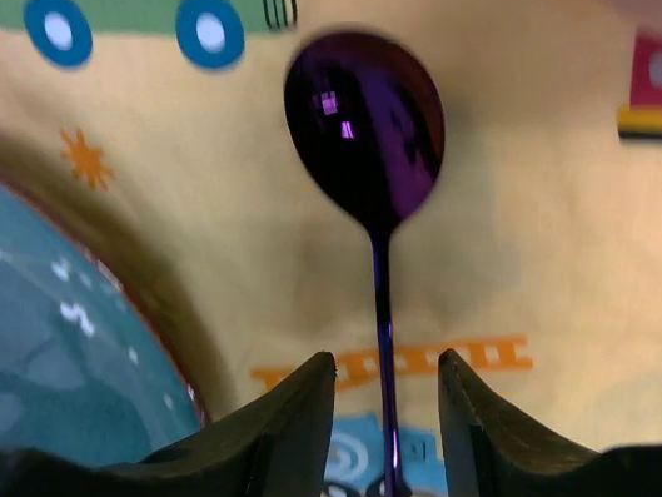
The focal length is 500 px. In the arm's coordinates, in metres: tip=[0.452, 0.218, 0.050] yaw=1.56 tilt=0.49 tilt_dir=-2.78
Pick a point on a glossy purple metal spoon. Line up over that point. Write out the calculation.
Glossy purple metal spoon: pixel (366, 123)
Going straight down, the gripper lands at: (393, 341)
Error right in the image ≈ -0.003 m
Error up in the image ≈ 0.067 m
Image right, in the arm's axes = (cos(yaw), sin(yaw)) = (cos(1.56), sin(1.56)) = (0.011, 1.000)
Image up, in the arm's axes = (-sin(yaw), cos(yaw)) = (-1.000, 0.011)
Move = error right * image right + error up * image up = -0.003 * (0.011, 1.000) + 0.067 * (-1.000, 0.011) = (-0.067, -0.002) m
Target = tip + move = (0.452, 0.218) + (-0.067, -0.002) = (0.385, 0.216) m
Length of the move = sqrt((-0.067)^2 + (-0.002)^2) = 0.067 m
Lined up before moving (within 0.02 m)? 0.067 >= 0.02, so no
